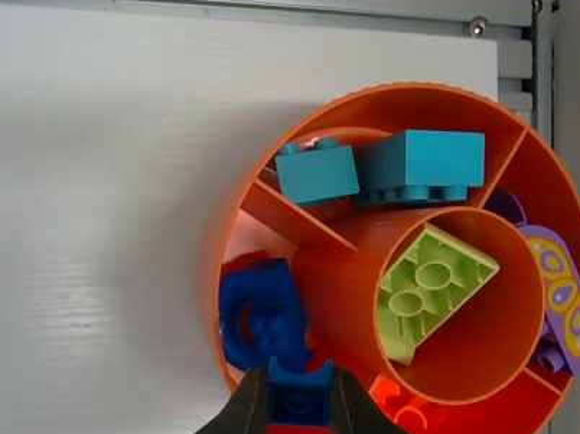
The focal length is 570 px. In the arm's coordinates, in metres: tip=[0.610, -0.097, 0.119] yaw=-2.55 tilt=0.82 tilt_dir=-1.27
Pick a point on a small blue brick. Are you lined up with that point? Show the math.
Small blue brick: at (300, 400)
Spot straight below the gripper: (299, 376)
Error right in the image ~ -0.004 m
Error up in the image ~ -0.002 m
Image right, in the arm's axes = (cos(yaw), sin(yaw)) = (cos(-2.55), sin(-2.55)) = (-0.830, -0.558)
Image up, in the arm's axes = (-sin(yaw), cos(yaw)) = (0.558, -0.830)
Move = error right * image right + error up * image up = -0.004 * (-0.830, -0.558) + (-0.002) * (0.558, -0.830) = (0.002, 0.004) m
Target = tip + move = (0.610, -0.097) + (0.002, 0.004) = (0.612, -0.093) m
Distance to move = sqrt(0.002**2 + 0.004**2) = 0.004 m
Lined up (within 0.02 m)? 0.004 < 0.02, so yes
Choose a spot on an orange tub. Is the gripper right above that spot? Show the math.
Orange tub: at (495, 424)
Spot straight below the gripper: (299, 376)
Error right in the image ~ 0.094 m
Error up in the image ~ -0.037 m
Image right, in the arm's axes = (cos(yaw), sin(yaw)) = (cos(-2.55), sin(-2.55)) = (-0.830, -0.558)
Image up, in the arm's axes = (-sin(yaw), cos(yaw)) = (0.558, -0.830)
Move = error right * image right + error up * image up = 0.094 * (-0.830, -0.558) + (-0.037) * (0.558, -0.830) = (-0.099, -0.022) m
Target = tip + move = (0.610, -0.097) + (-0.099, -0.022) = (0.511, -0.119) m
Distance to move = sqrt((-0.099)**2 + (-0.022)**2) = 0.101 m
Lined up (within 0.02 m)? 0.101 >= 0.02, so no
